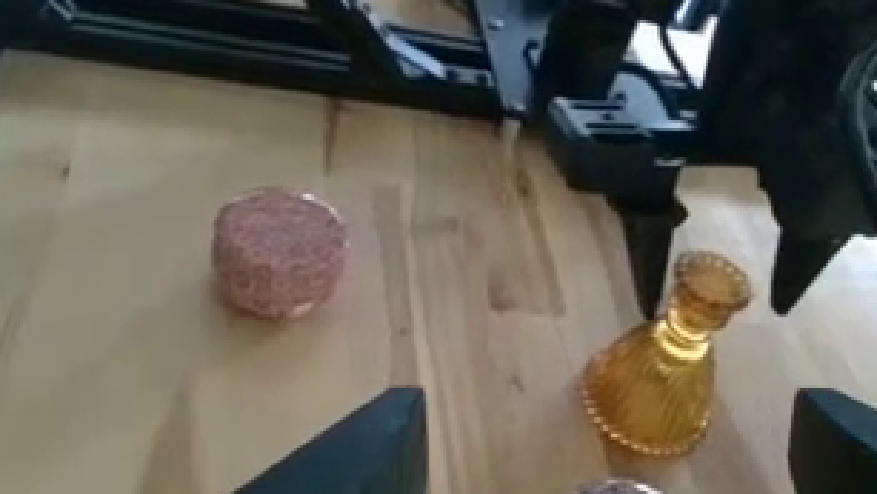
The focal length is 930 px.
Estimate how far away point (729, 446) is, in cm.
47.8
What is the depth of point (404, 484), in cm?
9.3
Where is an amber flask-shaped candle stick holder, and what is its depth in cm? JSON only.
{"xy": [649, 375], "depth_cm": 45.3}
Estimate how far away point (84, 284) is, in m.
0.430
